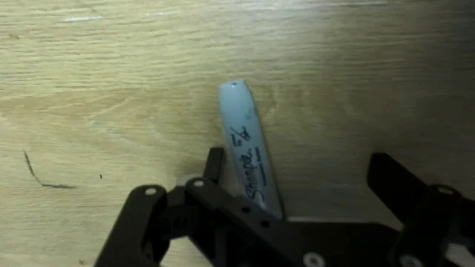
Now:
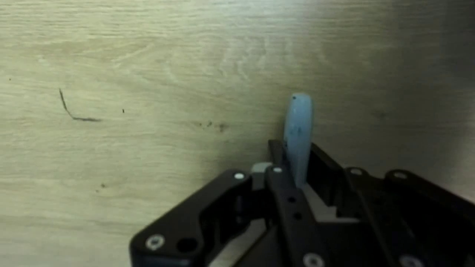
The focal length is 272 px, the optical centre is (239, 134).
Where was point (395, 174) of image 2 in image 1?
on the gripper
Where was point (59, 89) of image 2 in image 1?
[24, 152]
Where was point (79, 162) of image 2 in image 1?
[51, 235]
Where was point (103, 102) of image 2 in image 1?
[76, 166]
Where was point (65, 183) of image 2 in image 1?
[36, 258]
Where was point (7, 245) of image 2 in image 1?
out of view
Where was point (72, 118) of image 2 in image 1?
[41, 184]
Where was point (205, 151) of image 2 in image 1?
hidden
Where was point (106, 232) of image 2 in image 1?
out of view
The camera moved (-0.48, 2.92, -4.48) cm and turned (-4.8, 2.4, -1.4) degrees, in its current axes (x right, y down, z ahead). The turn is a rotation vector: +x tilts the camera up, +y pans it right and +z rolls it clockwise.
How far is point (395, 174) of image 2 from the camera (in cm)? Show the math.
Same point in image 1: it moves with the camera, so can't triangulate
Depth by eye ≈ 12.4 cm
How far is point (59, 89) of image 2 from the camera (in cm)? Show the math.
Same point in image 1: (24, 152)
Lens distortion: small
Corrected for the turn = (24, 152) rotated by (4.8, -2.4, 1.4) degrees = (5, 124)
Parallax in x = 5 - 59 = -54 px
Pixels from centre = 5 - 239 = -234 px
Depth = (focal length × move right - pixels from centre × move ahead) / parallax = (272 × (-0.48) - (-234) × (-4.48)) / (-54) = (-130.56 - 1048.32) / (-54) = -1178.88 / (-54) = 21.8 cm
